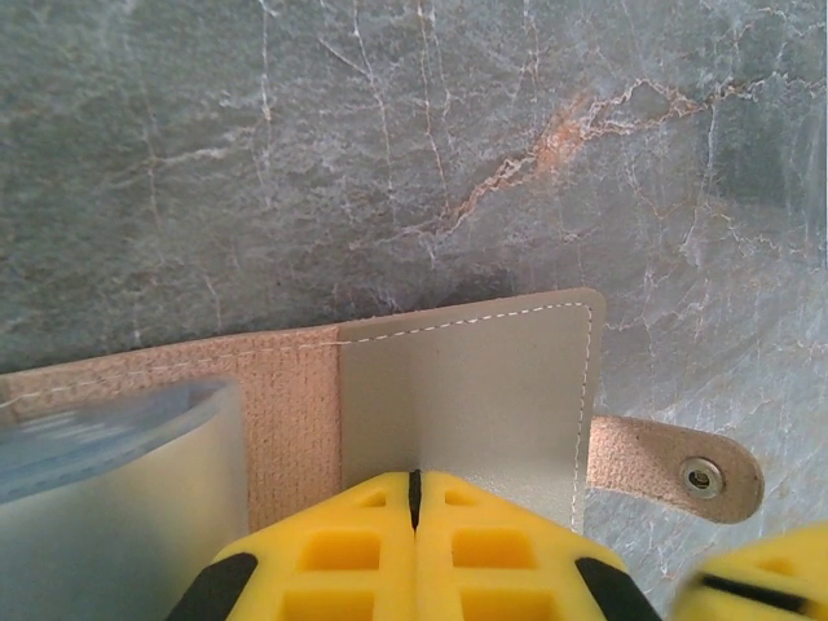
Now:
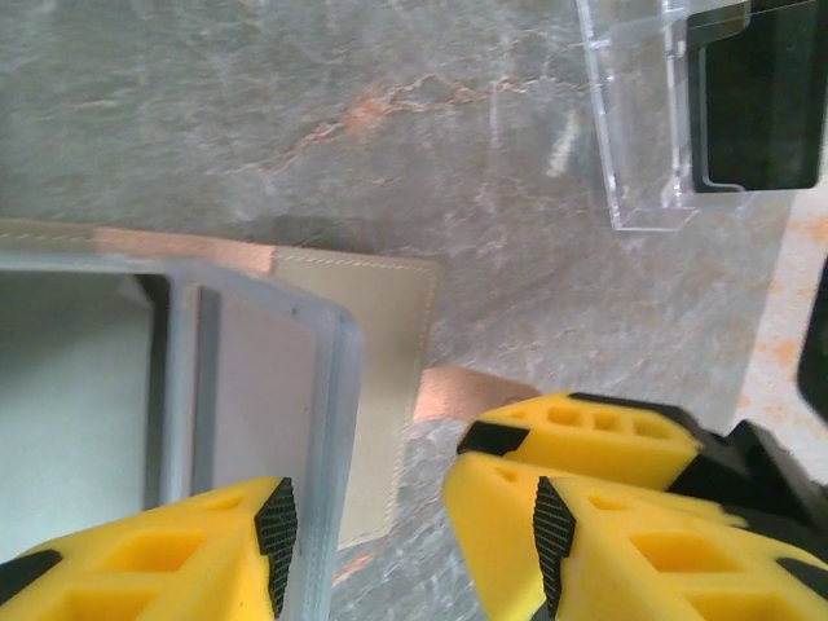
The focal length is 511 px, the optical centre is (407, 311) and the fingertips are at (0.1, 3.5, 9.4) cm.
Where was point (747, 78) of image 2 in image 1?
out of view
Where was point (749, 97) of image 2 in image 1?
out of view
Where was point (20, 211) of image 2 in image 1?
[76, 334]
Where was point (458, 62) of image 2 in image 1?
[678, 60]
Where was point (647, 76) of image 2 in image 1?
out of view
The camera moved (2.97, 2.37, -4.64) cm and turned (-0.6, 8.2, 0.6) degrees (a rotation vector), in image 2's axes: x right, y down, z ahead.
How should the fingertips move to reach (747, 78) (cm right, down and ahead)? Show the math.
In image 1: out of view, so can't triangulate
Estimated depth ≈ 22.6 cm
Right of the camera ≈ 15.2 cm
Down from the camera ≈ -10.5 cm
Offset = (right, down, depth) - fingertips = (15.2, -10.5, 22.6) - (0.1, 3.5, 9.4) = (15.1, -14.0, 13.2) cm
If I closed now, would that point be between the fingertips? no
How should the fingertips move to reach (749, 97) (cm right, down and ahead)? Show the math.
In image 1: out of view, so can't triangulate
Estimated depth ≈ 23.0 cm
Right of the camera ≈ 15.6 cm
Down from the camera ≈ -9.8 cm
Offset = (right, down, depth) - fingertips = (15.6, -9.8, 23.0) - (0.1, 3.5, 9.4) = (15.5, -13.3, 13.6) cm
If I closed now, would that point be between the fingertips? no
